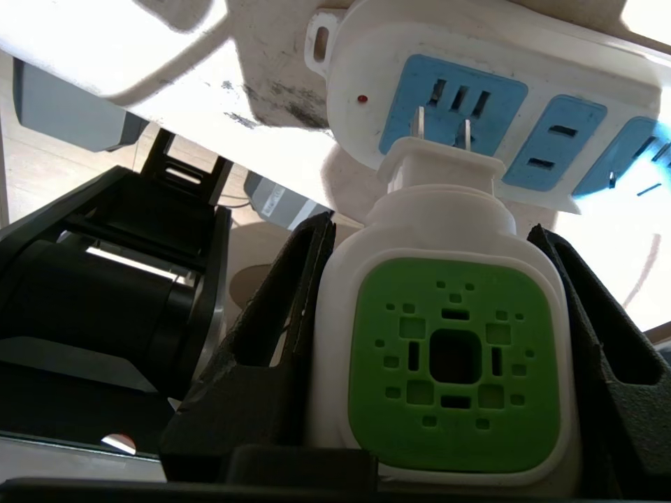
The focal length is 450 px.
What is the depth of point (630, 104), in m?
0.125
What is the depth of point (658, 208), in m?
0.154
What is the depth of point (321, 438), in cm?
7.6
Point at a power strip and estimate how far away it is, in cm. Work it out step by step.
Pixel: (625, 131)
Endpoints: (545, 206), (586, 30)
Span in the image = √((586 - 545)² + (206 - 30)²) = 181 px
Physical span ≈ 5.4 cm
Distance from the camera = focal length · physical span / span in the image = 450 · 5.4 / 181 = 13.4 cm
